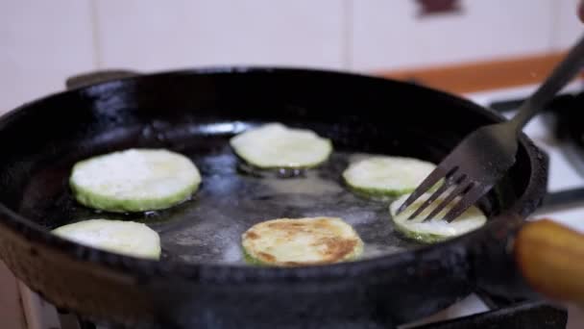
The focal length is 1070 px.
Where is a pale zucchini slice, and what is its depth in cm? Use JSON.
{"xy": [134, 180], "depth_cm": 52.1}
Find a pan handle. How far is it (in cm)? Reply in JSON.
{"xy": [98, 77], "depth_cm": 56.9}
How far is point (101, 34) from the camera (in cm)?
63.9
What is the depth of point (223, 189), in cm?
53.0
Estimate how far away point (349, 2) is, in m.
0.69
